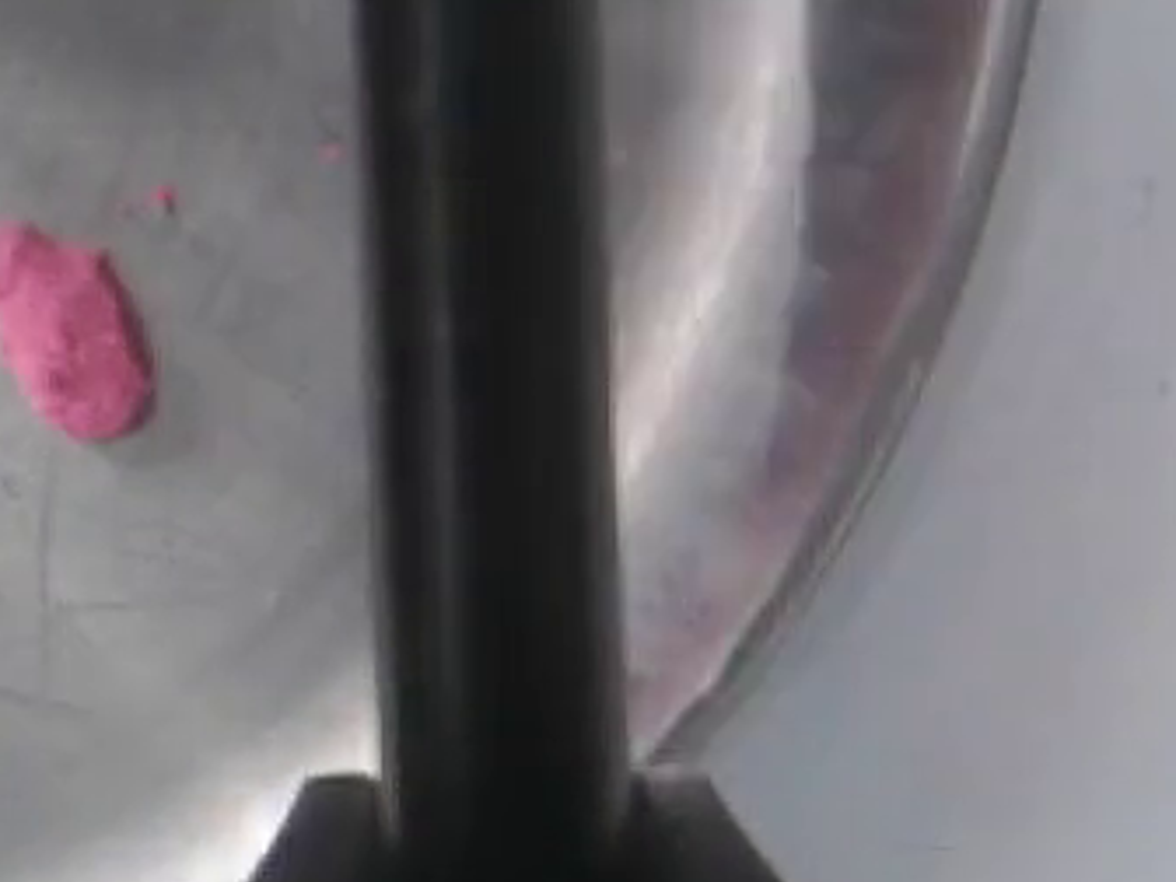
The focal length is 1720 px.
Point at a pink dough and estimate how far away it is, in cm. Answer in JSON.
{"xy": [71, 337], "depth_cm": 16.4}
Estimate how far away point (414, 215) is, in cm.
10.8
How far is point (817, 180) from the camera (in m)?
0.163
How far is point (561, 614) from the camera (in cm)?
10.7
